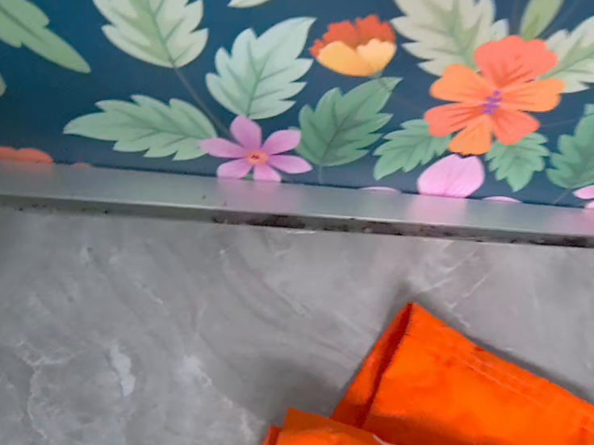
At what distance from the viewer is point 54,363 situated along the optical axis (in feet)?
0.91

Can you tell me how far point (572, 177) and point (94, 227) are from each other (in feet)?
0.95

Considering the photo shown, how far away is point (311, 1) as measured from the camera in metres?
0.24

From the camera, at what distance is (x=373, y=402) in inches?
10.65

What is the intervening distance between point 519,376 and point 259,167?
0.625 ft

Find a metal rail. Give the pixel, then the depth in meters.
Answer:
(400,212), 0.340 meters

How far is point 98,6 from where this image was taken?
0.823 ft

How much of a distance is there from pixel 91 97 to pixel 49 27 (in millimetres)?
42

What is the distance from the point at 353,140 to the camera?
314mm

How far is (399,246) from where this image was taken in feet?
1.04

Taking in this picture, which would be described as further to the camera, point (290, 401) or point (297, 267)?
point (297, 267)

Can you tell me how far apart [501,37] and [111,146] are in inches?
8.62

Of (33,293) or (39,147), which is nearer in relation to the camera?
(33,293)

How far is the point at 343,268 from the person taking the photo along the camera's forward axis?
30.9cm

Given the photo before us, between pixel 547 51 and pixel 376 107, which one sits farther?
pixel 376 107

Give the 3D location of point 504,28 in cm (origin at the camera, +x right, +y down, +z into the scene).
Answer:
(9.7, -8.4, 24.1)

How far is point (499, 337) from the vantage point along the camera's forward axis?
0.973 ft

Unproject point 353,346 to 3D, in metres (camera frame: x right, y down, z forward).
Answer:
(0.032, 0.063, 0.290)
